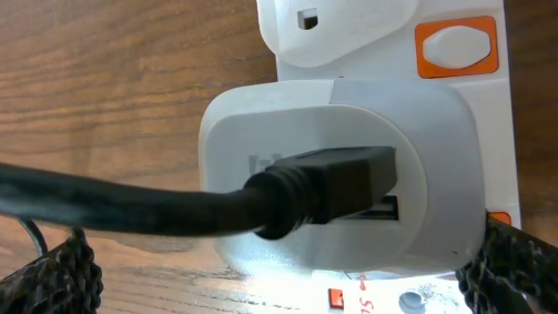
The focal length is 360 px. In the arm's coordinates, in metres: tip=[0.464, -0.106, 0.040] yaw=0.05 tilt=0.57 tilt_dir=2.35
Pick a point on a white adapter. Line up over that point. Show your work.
White adapter: at (382, 3)
Going straight down, the gripper lands at: (261, 258)
Gap right in the image ≈ 0.028 m
Gap up in the image ≈ 0.068 m
Image right, in the arm's axes = (cos(yaw), sin(yaw)) = (cos(0.05), sin(0.05)) = (0.999, 0.050)
Image up, in the arm's axes = (-sin(yaw), cos(yaw)) = (-0.050, 0.999)
Move = gap right × image right + gap up × image up = 0.028 × (0.999, 0.050) + 0.068 × (-0.050, 0.999) = (0.025, 0.069) m
New position = tip + move = (0.464, -0.106) + (0.025, 0.069) = (0.489, -0.037) m
Distance to move = √(0.025² + 0.069²) = 0.073 m
Lined up before the move (within 0.02 m)? 0.073 ≥ 0.02, so no
